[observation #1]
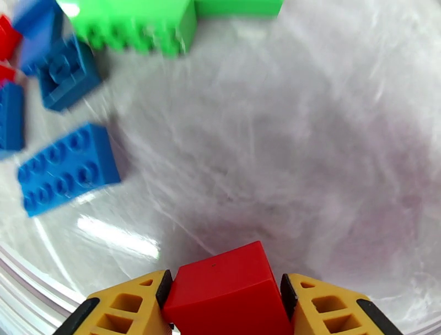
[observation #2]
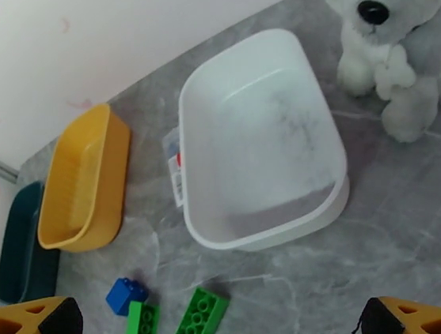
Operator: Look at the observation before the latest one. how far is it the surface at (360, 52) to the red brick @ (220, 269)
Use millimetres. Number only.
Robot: 143
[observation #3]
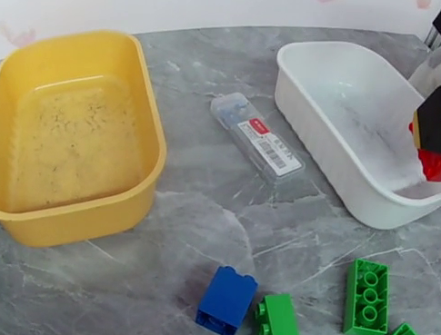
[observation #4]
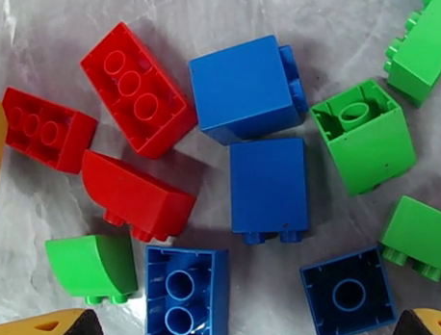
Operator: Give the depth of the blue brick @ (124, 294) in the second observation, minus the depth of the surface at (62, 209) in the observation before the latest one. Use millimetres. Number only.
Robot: 120
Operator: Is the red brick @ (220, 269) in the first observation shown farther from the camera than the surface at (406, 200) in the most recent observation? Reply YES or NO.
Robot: NO
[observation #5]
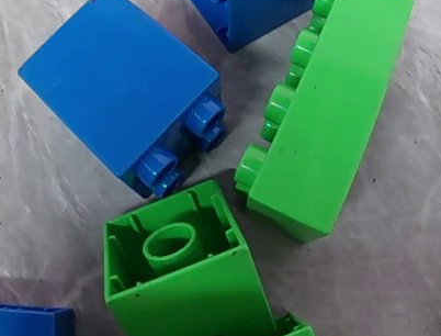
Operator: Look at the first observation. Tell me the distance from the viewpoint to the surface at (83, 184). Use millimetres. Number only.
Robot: 89
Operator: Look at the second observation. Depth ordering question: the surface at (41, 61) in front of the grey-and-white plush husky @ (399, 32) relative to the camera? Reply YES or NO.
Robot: NO
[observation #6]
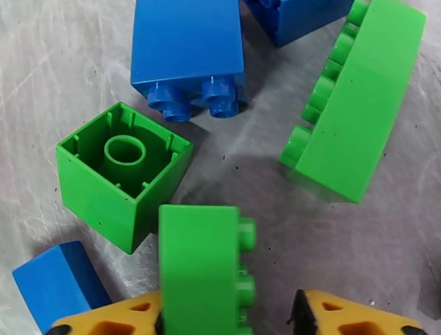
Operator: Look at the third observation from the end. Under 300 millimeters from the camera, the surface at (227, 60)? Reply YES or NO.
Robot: YES
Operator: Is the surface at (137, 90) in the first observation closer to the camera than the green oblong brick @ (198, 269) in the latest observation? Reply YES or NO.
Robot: NO
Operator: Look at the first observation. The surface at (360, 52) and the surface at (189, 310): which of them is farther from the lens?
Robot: surface at (360, 52)
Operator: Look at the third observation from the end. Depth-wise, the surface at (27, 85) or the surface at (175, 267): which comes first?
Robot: surface at (175, 267)
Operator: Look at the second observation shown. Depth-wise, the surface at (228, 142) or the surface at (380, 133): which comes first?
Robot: surface at (380, 133)
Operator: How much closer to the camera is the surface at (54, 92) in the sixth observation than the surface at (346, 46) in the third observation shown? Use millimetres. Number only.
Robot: 338
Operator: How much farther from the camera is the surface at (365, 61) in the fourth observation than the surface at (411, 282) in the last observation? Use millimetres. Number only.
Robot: 77
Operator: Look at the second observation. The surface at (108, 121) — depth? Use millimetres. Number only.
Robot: 494
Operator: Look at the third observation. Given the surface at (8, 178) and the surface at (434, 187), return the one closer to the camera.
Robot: surface at (8, 178)
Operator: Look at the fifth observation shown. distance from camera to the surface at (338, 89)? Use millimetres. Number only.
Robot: 99
